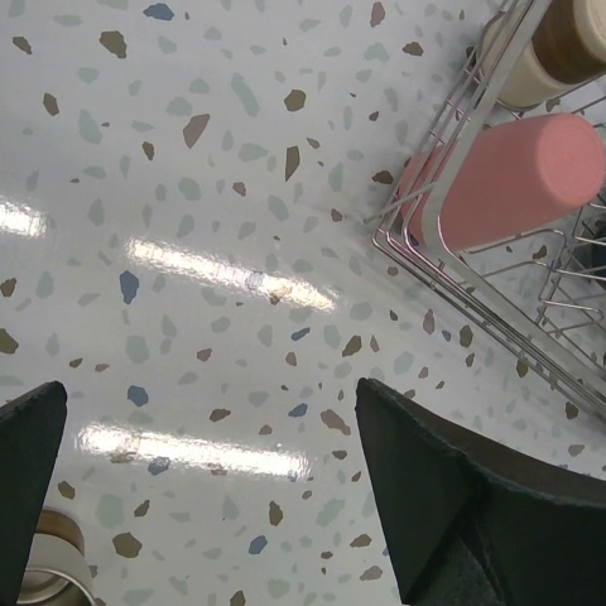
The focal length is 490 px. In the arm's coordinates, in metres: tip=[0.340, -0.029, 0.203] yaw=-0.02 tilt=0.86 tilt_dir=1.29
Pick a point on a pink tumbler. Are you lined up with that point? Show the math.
Pink tumbler: at (529, 171)
Going straight down, the gripper lands at: (138, 338)
Offset right in the picture: about 0.194 m
Offset up in the picture: about 0.098 m
Picture right, in the arm's axes = (cos(yaw), sin(yaw)) = (cos(-0.02), sin(-0.02)) = (1.000, -0.020)
Picture up, in the arm's axes = (-sin(yaw), cos(yaw)) = (0.020, 1.000)
Move = offset right * picture right + offset up * picture up = 0.194 * (1.000, -0.020) + 0.098 * (0.020, 1.000) = (0.196, 0.094) m
Goal = tip + move = (0.340, -0.029) + (0.196, 0.094) = (0.536, 0.065) m
Length of the move = sqrt(0.196^2 + 0.094^2) = 0.217 m
Lined up (within 0.02 m)? 0.217 >= 0.02, so no
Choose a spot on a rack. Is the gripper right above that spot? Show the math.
Rack: at (529, 287)
Going straight down, the gripper lands at: (138, 338)
Offset right in the picture: about 0.345 m
Offset up in the picture: about 0.039 m
Picture right, in the arm's axes = (cos(yaw), sin(yaw)) = (cos(-0.02), sin(-0.02)) = (1.000, -0.020)
Picture up, in the arm's axes = (-sin(yaw), cos(yaw)) = (0.020, 1.000)
Move = offset right * picture right + offset up * picture up = 0.345 * (1.000, -0.020) + 0.039 * (0.020, 1.000) = (0.346, 0.032) m
Goal = tip + move = (0.340, -0.029) + (0.346, 0.032) = (0.686, 0.003) m
Length of the move = sqrt(0.346^2 + 0.032^2) = 0.347 m
Lined up (within 0.02 m)? 0.347 >= 0.02, so no
